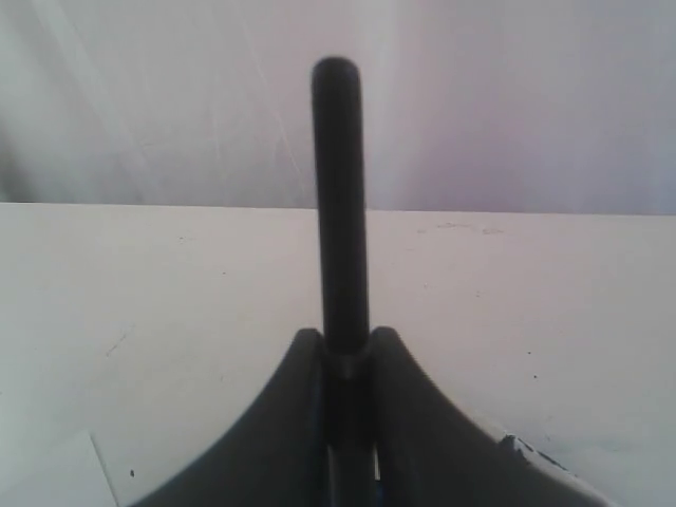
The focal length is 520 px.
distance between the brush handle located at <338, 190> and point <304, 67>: 61.3 cm
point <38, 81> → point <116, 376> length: 70.8 cm
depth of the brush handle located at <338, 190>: 9.7 cm
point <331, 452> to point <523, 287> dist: 39.1 cm
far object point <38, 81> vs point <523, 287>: point <38, 81>
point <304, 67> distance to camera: 67.3 cm
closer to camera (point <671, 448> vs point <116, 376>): point <671, 448>
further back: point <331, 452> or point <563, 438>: point <563, 438>
